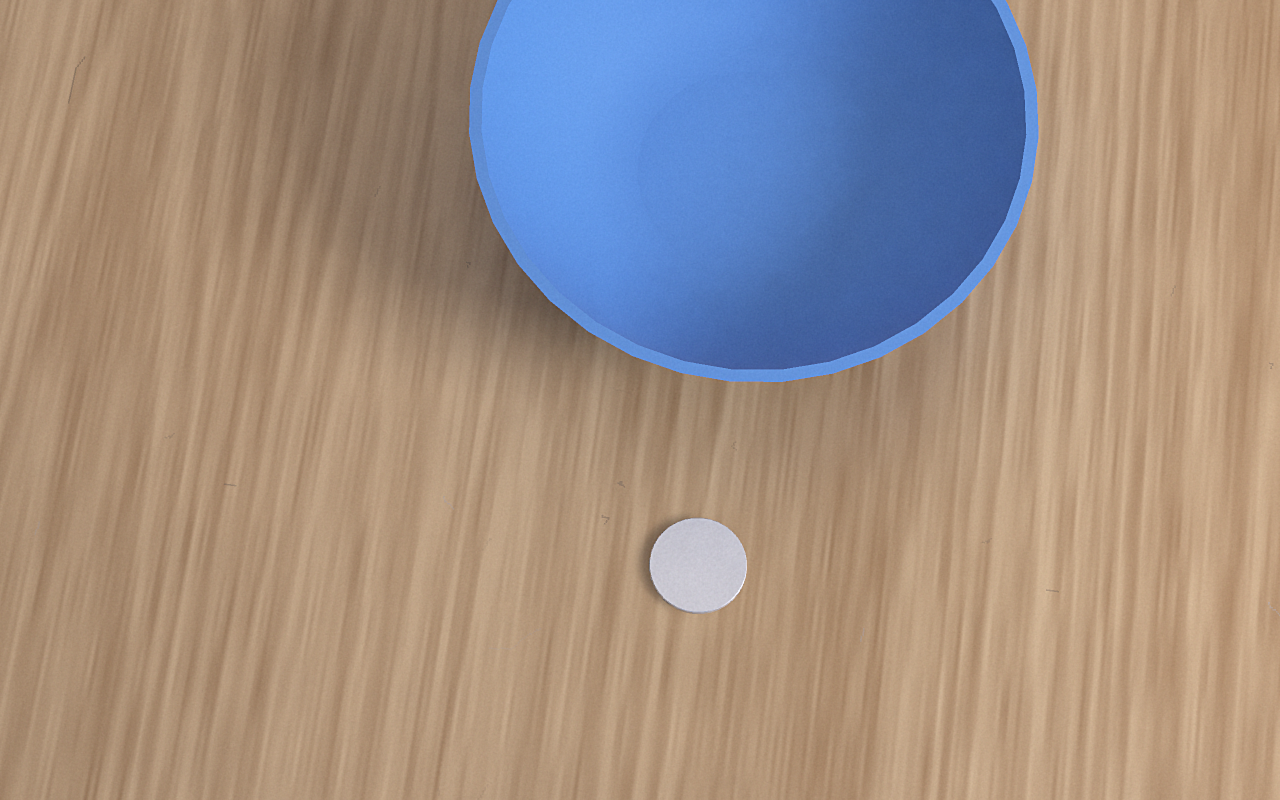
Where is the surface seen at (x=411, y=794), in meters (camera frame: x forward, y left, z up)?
(0.657, 0.054, -0.094)

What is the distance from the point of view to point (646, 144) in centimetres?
70.4

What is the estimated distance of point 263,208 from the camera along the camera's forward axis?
2.305 ft

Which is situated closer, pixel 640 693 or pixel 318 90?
pixel 640 693

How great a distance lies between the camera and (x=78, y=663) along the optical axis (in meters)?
0.666

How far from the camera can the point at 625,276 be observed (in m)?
0.688

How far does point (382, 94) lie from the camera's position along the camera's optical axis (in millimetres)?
712

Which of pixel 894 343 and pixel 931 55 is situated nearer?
pixel 894 343

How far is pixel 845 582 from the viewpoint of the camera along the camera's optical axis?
67.4 centimetres

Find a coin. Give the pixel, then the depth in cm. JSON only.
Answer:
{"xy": [698, 565], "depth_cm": 67.3}

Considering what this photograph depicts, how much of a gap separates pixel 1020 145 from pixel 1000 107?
16mm

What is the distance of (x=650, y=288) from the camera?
688 millimetres

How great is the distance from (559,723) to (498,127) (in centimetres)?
14.5

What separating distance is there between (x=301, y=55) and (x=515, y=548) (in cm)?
14.3

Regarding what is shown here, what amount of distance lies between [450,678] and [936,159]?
0.177 meters

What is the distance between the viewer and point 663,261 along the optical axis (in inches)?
27.33

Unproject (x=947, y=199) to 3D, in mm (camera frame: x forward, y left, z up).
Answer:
(687, -76, 50)
